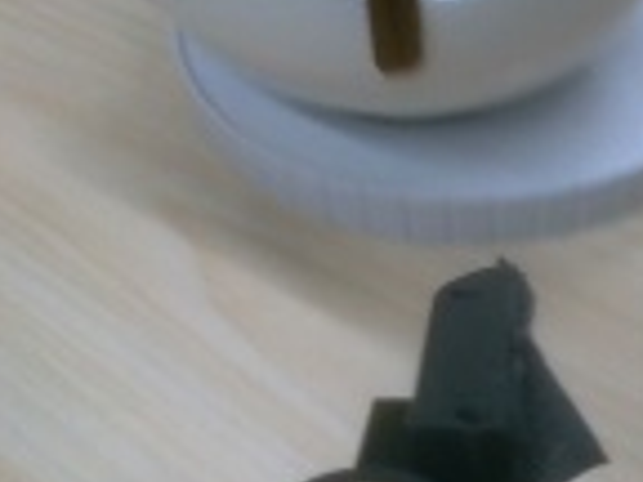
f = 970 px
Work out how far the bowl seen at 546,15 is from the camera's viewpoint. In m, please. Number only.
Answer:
0.193
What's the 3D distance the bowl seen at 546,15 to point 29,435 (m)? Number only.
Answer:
0.138
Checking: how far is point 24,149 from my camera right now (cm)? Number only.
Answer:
27.4
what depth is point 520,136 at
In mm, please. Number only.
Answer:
232
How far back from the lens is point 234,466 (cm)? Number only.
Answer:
20.2
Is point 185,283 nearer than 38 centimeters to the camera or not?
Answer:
yes
